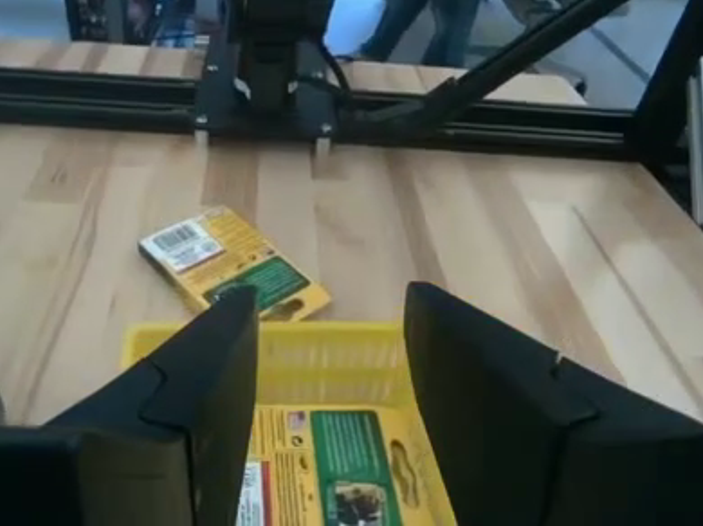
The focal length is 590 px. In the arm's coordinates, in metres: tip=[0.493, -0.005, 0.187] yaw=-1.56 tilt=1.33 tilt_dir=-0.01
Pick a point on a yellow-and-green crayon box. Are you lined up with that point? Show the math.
Yellow-and-green crayon box: pixel (325, 463)
Spot straight below the gripper: below the picture
Gap right in the picture ≈ 0.017 m
Gap up in the picture ≈ 0.074 m
Picture right, in the arm's axes = (cos(yaw), sin(yaw)) = (cos(-1.56), sin(-1.56)) = (0.011, -1.000)
Picture up, in the arm's axes = (-sin(yaw), cos(yaw)) = (1.000, 0.011)
Move = gap right × picture right + gap up × picture up = 0.017 × (0.011, -1.000) + 0.074 × (1.000, 0.011) = (0.074, -0.016) m
New position = tip + move = (0.493, -0.005) + (0.074, -0.016) = (0.567, -0.021) m
Length of the move = √(0.074² + (-0.016)²) = 0.076 m
Lined up (within 0.02 m)? 0.076 ≥ 0.02, so no
